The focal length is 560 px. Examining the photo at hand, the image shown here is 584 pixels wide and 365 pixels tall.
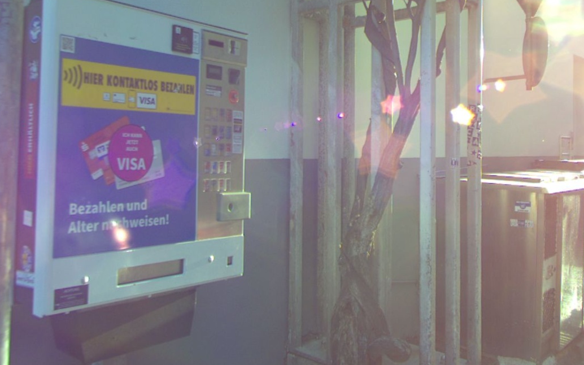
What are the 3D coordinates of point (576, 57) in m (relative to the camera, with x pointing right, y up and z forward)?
(3.78, 1.62, 7.77)

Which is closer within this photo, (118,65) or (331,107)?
(118,65)

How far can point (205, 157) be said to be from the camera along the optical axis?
7.30ft

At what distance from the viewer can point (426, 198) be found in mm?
4656

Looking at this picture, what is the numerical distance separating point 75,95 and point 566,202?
3.75 m

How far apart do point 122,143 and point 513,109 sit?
16.8 feet

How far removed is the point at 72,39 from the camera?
1765 millimetres

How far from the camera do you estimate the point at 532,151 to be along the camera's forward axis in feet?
21.6

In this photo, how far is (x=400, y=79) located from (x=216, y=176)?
1.06 meters

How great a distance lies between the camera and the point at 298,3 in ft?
10.9

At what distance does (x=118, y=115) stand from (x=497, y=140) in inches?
186

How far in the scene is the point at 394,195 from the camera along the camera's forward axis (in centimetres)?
432

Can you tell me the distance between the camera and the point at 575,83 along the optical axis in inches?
306

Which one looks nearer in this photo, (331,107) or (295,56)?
(295,56)

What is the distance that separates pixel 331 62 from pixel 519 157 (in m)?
3.35

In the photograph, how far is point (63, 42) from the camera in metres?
1.75

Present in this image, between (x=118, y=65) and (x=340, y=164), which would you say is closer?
(x=118, y=65)

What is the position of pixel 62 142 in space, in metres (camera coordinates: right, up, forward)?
(-0.73, 0.12, 1.72)

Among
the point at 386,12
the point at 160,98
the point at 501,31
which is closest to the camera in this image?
the point at 160,98

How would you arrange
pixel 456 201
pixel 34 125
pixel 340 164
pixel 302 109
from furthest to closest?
pixel 456 201
pixel 302 109
pixel 340 164
pixel 34 125

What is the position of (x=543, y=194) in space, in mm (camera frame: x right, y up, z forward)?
(1712, -71, 4065)

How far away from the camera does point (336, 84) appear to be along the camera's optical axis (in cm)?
377

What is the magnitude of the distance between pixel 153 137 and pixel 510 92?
16.1ft
